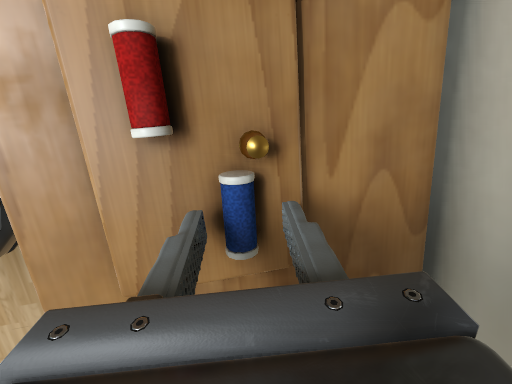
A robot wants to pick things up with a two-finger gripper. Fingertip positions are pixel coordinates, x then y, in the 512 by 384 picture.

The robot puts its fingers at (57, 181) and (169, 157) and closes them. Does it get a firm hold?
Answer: No

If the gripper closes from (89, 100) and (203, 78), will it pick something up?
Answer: Yes

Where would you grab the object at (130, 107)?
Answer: [[106, 89], [185, 81]]

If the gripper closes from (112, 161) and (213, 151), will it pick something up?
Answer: No

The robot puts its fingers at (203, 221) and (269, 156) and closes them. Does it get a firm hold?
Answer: No

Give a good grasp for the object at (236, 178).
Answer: [[205, 214], [268, 207]]

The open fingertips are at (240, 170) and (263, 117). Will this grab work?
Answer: No

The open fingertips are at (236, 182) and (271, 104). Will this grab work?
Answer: No

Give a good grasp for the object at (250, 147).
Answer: [[211, 136], [292, 151]]

